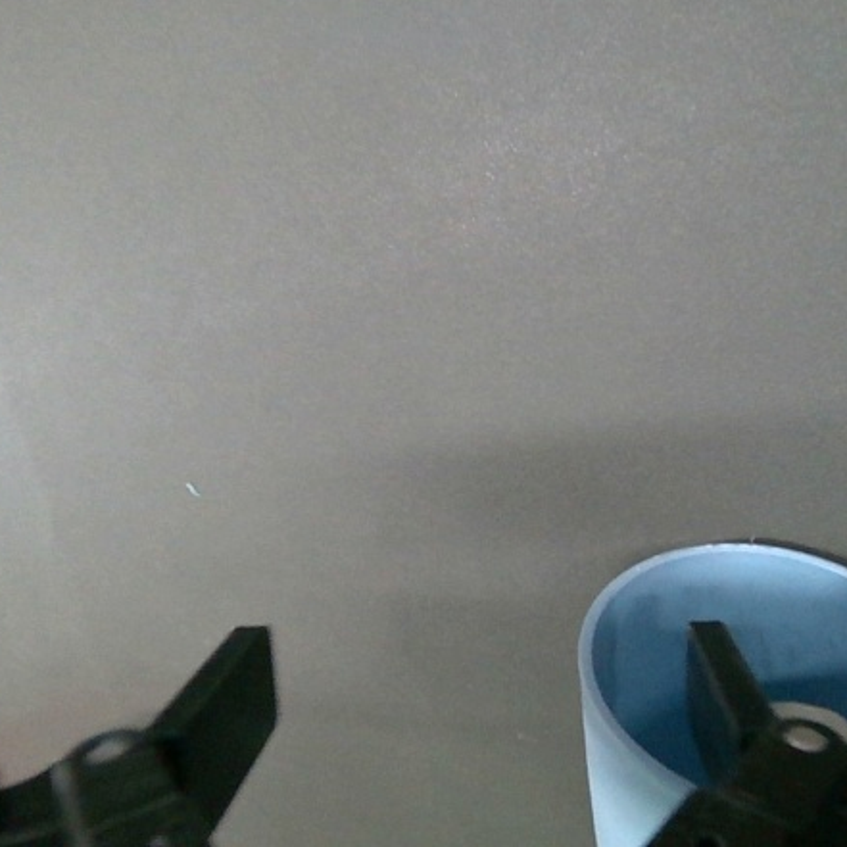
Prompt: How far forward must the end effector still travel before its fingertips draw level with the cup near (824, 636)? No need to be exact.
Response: 2 cm.

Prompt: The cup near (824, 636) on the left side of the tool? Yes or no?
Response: No.

